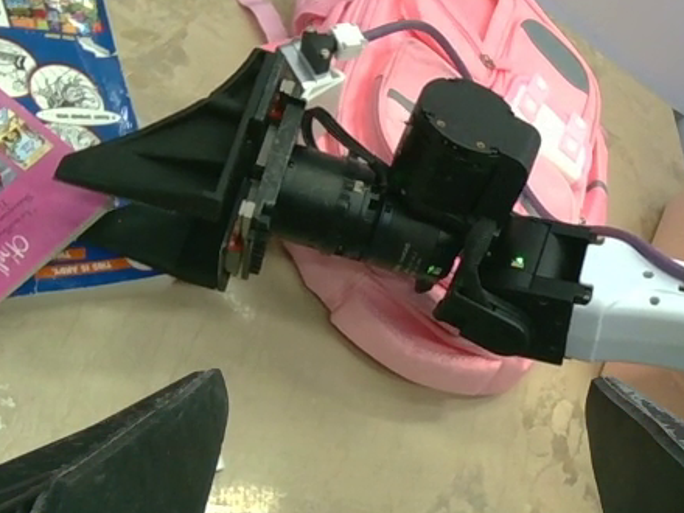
sensor-to-spot at (118, 383) distance = 410 mm.
larger camera distance the spot at (569, 246) or the spot at (115, 61) = The spot at (115, 61).
closest to lens, the spot at (104, 205) or the spot at (316, 327) = The spot at (104, 205).
the spot at (182, 344) camera range = 439 mm.
range to the spot at (13, 308) = 394 mm.
